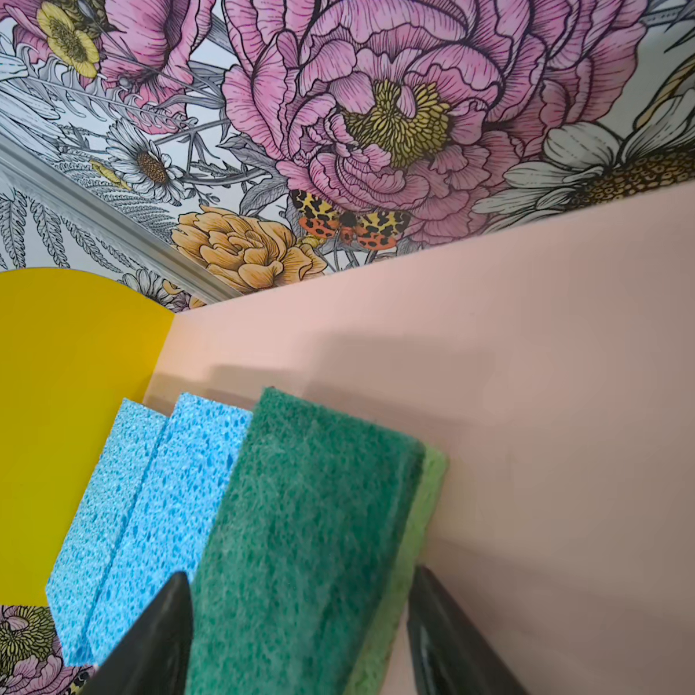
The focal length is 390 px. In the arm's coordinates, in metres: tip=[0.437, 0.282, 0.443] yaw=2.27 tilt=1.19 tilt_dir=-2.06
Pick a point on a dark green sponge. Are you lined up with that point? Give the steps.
Dark green sponge: pixel (292, 575)
Where the gripper would land if lowered vertically: (318, 593)
Error right in the picture ~ -0.009 m
Error up in the picture ~ 0.005 m
Picture right, in the arm's axes = (cos(yaw), sin(yaw)) = (cos(2.27), sin(2.27)) = (-0.644, 0.765)
Picture up, in the arm's axes = (-sin(yaw), cos(yaw)) = (-0.765, -0.644)
Move = error right * picture right + error up * picture up = -0.009 * (-0.644, 0.765) + 0.005 * (-0.765, -0.644) = (0.002, -0.010) m
Goal = tip + move = (0.437, 0.282) + (0.002, -0.010) = (0.439, 0.272) m
Length of the move = sqrt(0.002**2 + (-0.010)**2) = 0.010 m
Lined up (within 0.02 m)? 0.010 < 0.02, so yes
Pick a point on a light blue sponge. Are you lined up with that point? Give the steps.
Light blue sponge: pixel (91, 541)
Where the gripper would land if lowered vertically: (318, 593)
Error right in the picture ~ -0.173 m
Error up in the picture ~ 0.035 m
Picture right, in the arm's axes = (cos(yaw), sin(yaw)) = (cos(2.27), sin(2.27)) = (-0.644, 0.765)
Picture up, in the arm's axes = (-sin(yaw), cos(yaw)) = (-0.765, -0.644)
Move = error right * picture right + error up * picture up = -0.173 * (-0.644, 0.765) + 0.035 * (-0.765, -0.644) = (0.085, -0.155) m
Goal = tip + move = (0.437, 0.282) + (0.085, -0.155) = (0.522, 0.127) m
Length of the move = sqrt(0.085**2 + (-0.155)**2) = 0.177 m
Lined up (within 0.02 m)? 0.177 >= 0.02, so no
